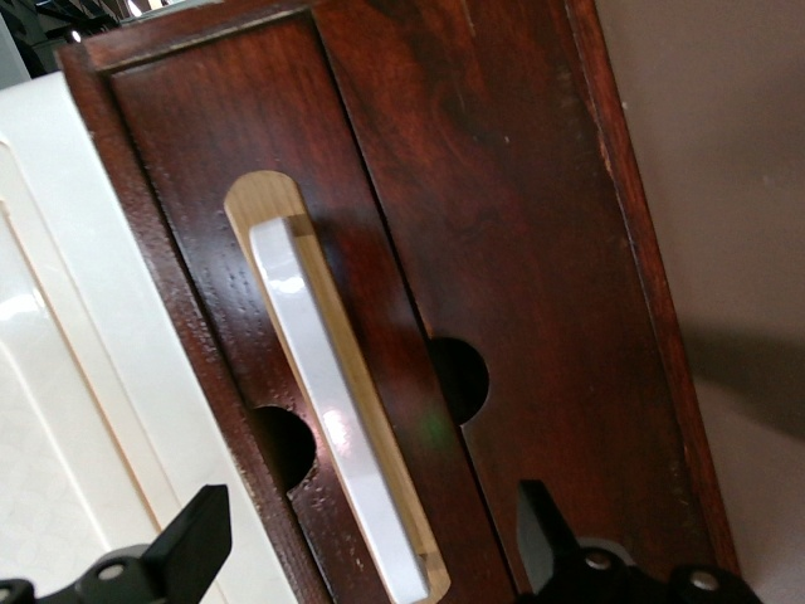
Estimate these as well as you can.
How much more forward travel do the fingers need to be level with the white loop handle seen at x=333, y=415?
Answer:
1.7 cm
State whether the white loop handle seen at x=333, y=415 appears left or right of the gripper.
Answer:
Left
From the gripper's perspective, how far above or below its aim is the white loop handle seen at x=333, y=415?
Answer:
1.1 cm up
